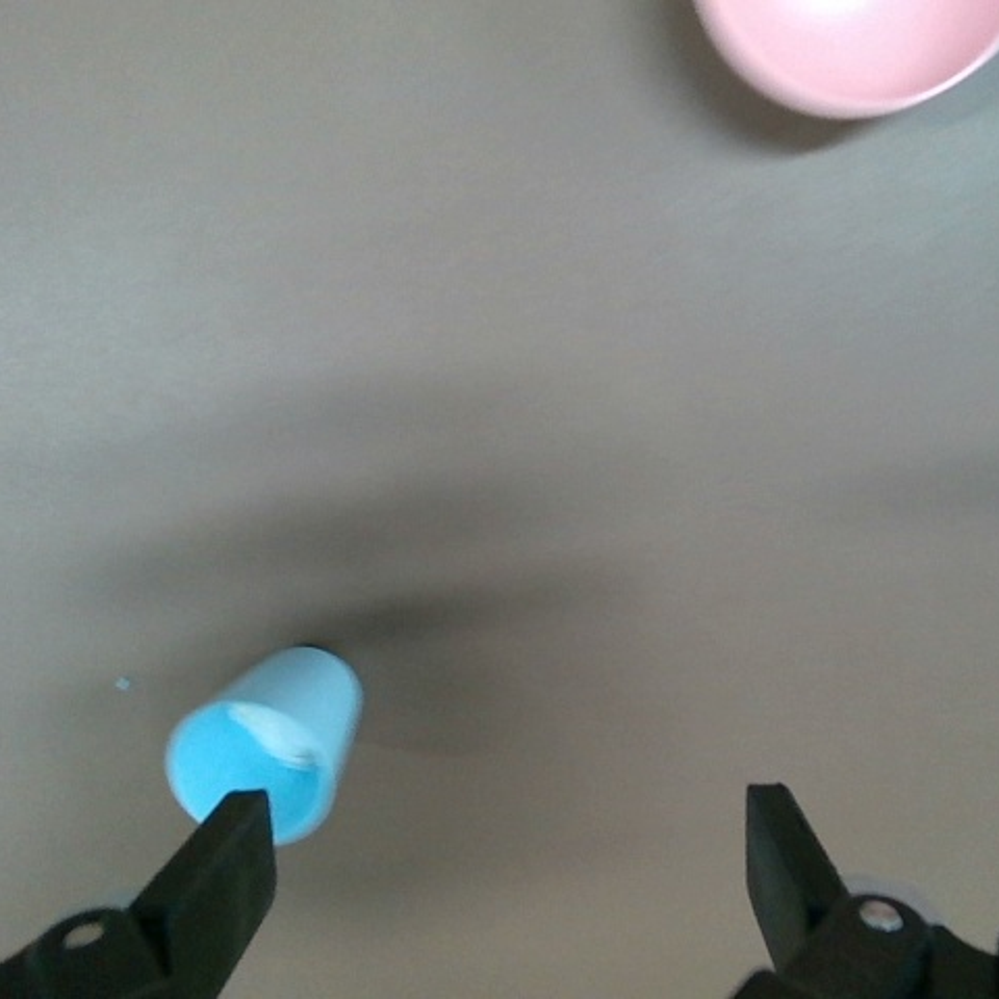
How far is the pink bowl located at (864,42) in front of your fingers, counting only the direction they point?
20.0cm
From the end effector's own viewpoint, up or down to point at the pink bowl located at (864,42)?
Up
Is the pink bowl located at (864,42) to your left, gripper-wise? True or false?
False
